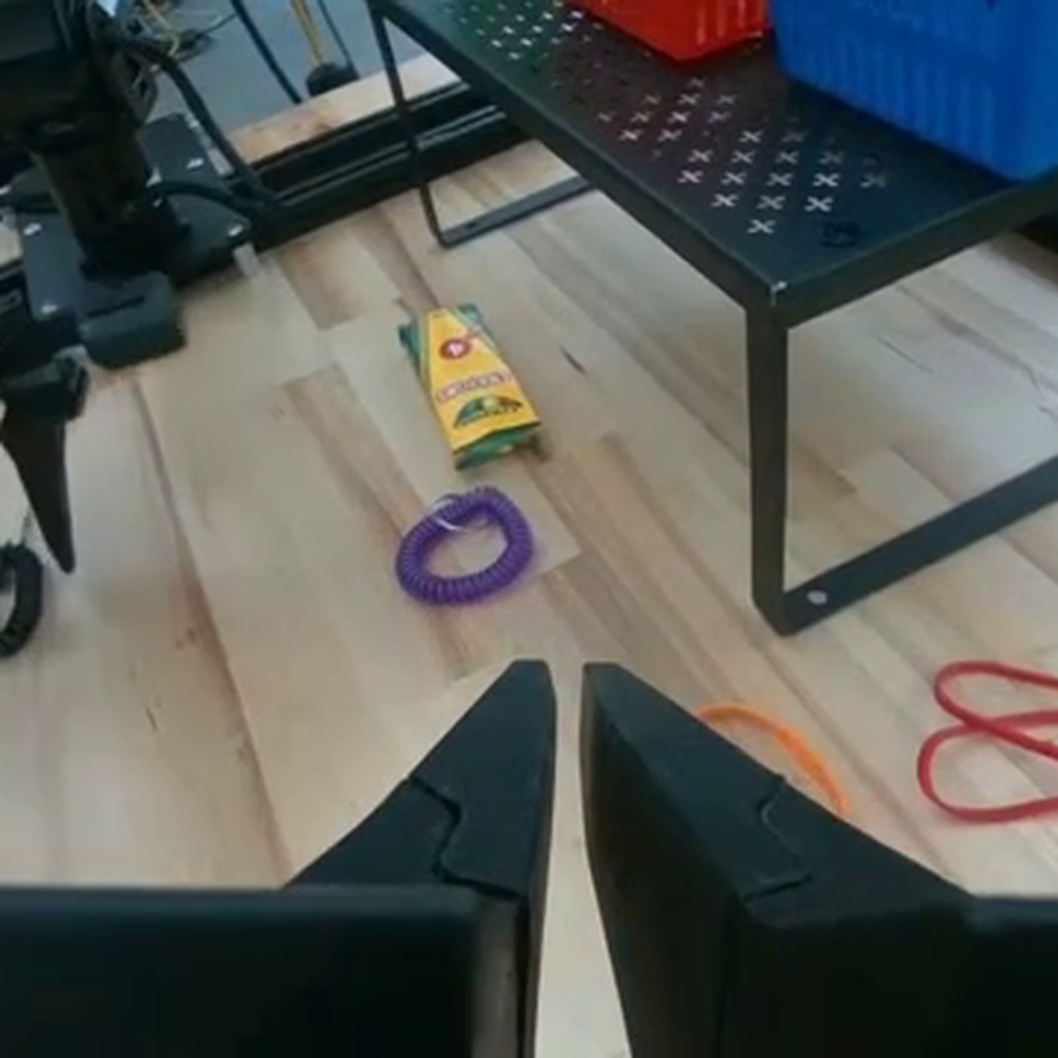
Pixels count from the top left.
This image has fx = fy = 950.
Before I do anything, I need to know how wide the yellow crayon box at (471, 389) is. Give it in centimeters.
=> Approximately 3.9 cm.
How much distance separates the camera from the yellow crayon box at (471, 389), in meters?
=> Approximately 0.401 m.
